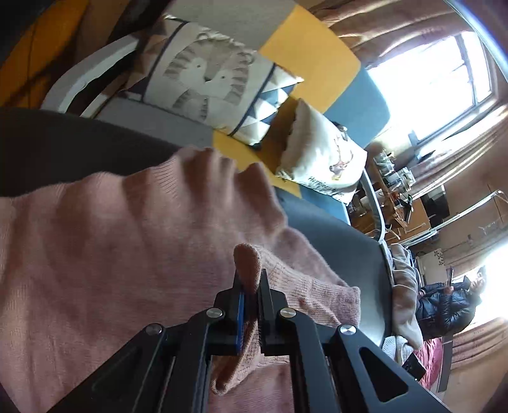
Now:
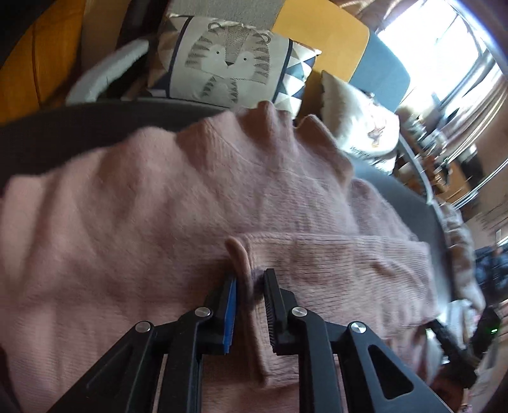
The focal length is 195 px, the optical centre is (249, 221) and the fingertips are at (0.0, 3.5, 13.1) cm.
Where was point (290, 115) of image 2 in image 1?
[236, 160]
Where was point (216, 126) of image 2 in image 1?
[158, 177]
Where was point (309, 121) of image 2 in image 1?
[254, 169]
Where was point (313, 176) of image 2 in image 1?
[239, 228]
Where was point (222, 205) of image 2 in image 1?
[150, 254]
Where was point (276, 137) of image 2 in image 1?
[212, 188]
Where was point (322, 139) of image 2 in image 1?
[260, 189]
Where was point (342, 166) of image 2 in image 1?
[273, 218]
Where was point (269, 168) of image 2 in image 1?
[197, 222]
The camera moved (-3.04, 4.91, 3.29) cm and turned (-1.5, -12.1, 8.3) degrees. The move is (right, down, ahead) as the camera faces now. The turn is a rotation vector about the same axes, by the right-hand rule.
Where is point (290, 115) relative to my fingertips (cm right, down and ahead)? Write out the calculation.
Match in image 1: (236, 160)
Lens distortion: too large to triangulate
Depth ≈ 21.1 cm
Right of the camera ≈ 5.0 cm
Down from the camera ≈ -13.0 cm
Offset = (right, down, depth) - fingertips = (5.0, -13.0, 21.1) - (0.0, 3.5, 13.1) = (5.0, -16.5, 8.0) cm
Between the fingers? no
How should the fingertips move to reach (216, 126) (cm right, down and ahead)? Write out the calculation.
Match in image 1: (158, 177)
Lens distortion: too large to triangulate
Depth ≈ 16.5 cm
Right of the camera ≈ -3.2 cm
Down from the camera ≈ -8.8 cm
Offset = (right, down, depth) - fingertips = (-3.2, -8.8, 16.5) - (0.0, 3.5, 13.1) = (-3.2, -12.3, 3.4) cm
Between the fingers? no
